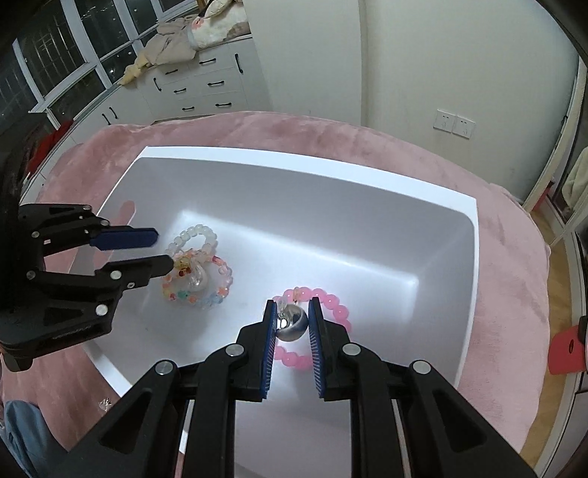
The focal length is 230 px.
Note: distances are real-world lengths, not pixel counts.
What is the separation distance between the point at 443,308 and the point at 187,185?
230 millimetres

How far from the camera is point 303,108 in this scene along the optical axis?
2.716ft

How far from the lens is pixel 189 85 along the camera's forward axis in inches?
47.11

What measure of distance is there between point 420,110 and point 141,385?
1.032 m

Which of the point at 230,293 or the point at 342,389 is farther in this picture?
the point at 230,293

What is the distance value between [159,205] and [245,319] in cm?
16.2

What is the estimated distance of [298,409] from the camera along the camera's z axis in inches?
5.77

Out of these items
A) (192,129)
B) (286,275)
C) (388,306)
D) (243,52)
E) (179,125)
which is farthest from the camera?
(243,52)

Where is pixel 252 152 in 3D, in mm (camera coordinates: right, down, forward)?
(-28, -58, 146)

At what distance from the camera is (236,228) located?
0.237 metres

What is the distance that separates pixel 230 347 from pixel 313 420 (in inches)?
4.94

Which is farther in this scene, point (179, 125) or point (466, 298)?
point (179, 125)

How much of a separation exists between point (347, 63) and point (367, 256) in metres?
0.732

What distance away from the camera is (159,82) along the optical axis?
1.203m

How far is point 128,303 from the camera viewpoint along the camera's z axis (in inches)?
8.00

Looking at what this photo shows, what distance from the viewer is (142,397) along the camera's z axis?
47 millimetres

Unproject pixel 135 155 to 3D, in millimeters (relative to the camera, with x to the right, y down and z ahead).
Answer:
(-338, -182, 384)

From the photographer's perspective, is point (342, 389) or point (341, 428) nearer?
point (342, 389)

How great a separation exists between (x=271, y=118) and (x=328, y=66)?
20.57 inches

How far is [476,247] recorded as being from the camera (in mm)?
91

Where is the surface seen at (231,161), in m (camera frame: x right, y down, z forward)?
(-0.043, -0.053, 0.148)

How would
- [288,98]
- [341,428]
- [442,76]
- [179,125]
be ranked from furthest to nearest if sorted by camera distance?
[288,98]
[442,76]
[179,125]
[341,428]

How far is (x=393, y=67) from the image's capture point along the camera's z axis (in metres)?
0.607
